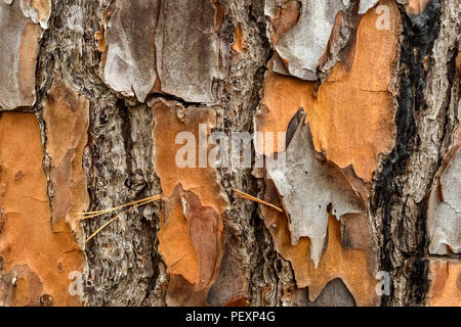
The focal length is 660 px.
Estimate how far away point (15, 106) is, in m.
0.590
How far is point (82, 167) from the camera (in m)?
0.592
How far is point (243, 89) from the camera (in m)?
0.598
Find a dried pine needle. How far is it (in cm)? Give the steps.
Location: (117, 207)
Opposite edges: (77, 218), (161, 196)
Span in pixels = √((161 − 77)² + (218 − 196)²) = 87 px
Actual span ≈ 8.0 cm
Depth = focal length × actual span ÷ span in pixels = 660 × 8.0 ÷ 87 = 60.7 cm
